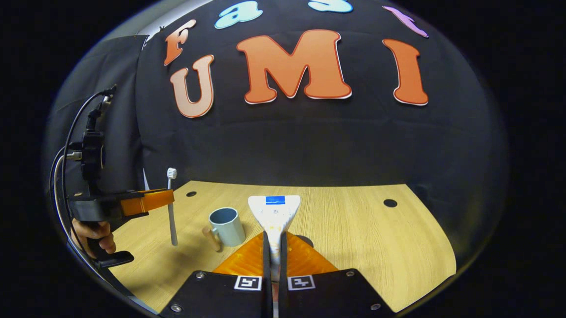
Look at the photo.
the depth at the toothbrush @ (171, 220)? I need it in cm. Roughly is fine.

24cm

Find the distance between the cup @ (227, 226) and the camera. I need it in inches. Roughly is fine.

12in

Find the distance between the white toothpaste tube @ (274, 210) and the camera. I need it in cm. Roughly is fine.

15cm

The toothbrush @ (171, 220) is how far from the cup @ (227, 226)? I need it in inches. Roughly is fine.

5in

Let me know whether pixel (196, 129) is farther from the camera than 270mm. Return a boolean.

True

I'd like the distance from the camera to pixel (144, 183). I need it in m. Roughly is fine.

0.62m

